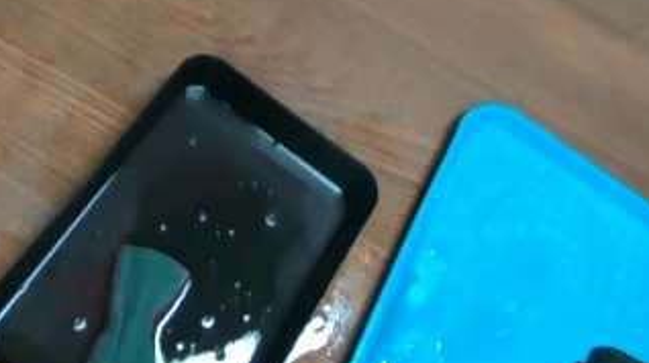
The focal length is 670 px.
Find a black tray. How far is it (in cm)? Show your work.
Pixel: (225, 190)
Edges: (81, 190), (293, 343)
Apparent span = √((293 − 81)² + (343 − 190)²) = 261 px
True span ≈ 19.3 cm
Depth = focal length × true span ÷ apparent span = 670 × 19.3 ÷ 261 = 49.5 cm
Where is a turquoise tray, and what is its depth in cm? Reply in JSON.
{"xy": [547, 270], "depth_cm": 58.8}
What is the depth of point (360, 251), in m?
0.542
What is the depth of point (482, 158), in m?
0.609
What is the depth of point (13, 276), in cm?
44.4
